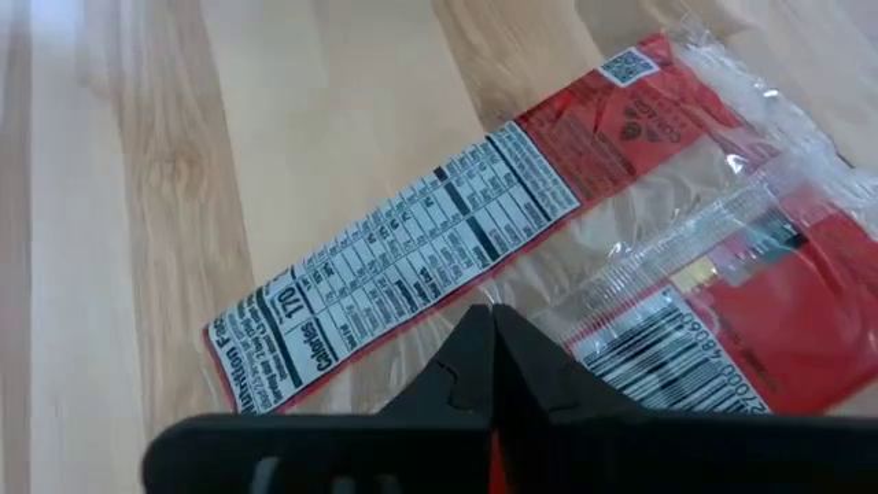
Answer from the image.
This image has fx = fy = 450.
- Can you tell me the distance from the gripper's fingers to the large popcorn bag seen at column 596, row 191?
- 4.7 centimeters.
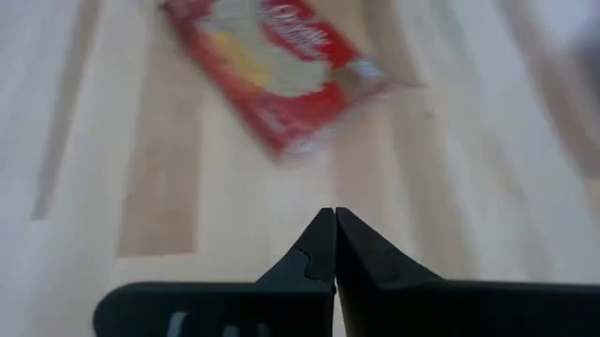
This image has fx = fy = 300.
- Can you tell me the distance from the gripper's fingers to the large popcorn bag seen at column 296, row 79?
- 14.1 centimeters.
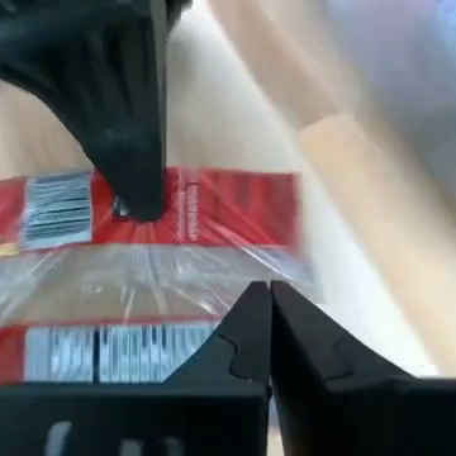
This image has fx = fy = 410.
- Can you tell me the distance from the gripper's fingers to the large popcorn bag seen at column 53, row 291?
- 9.6 centimeters.
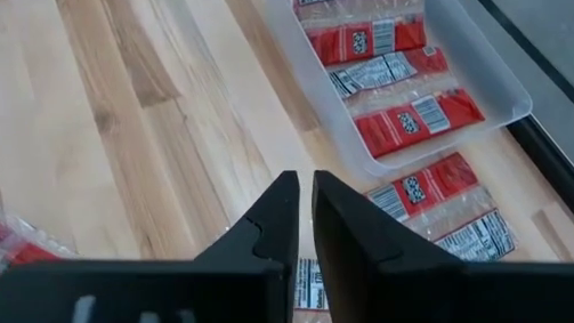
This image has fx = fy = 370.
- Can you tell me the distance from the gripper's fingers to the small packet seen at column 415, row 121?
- 28.7 centimeters.
